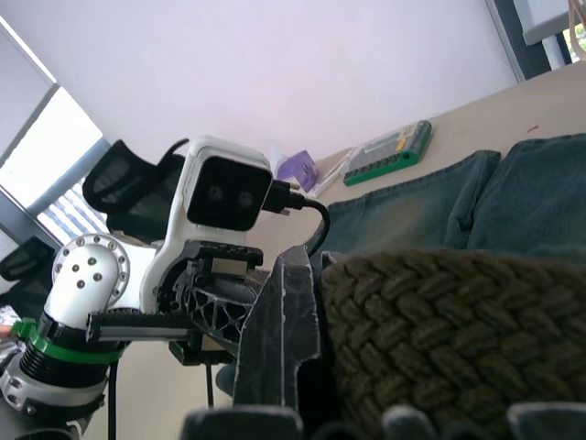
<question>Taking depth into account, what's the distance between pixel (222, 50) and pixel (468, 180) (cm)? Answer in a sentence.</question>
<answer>The distance from pixel (222, 50) to pixel (468, 180) is 85.9 cm.</answer>
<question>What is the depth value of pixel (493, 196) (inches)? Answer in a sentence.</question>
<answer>From the viewpoint of this photo, pixel (493, 196) is 14.2 in away.</answer>
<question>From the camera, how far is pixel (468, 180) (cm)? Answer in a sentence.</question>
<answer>From the lens, pixel (468, 180) is about 40.3 cm away.</answer>
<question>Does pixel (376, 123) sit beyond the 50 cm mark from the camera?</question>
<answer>yes</answer>
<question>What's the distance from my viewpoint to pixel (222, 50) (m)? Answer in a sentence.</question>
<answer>The depth of pixel (222, 50) is 1.022 m.</answer>
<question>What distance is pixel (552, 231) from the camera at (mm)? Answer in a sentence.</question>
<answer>In camera coordinates, pixel (552, 231) has a depth of 282 mm.</answer>
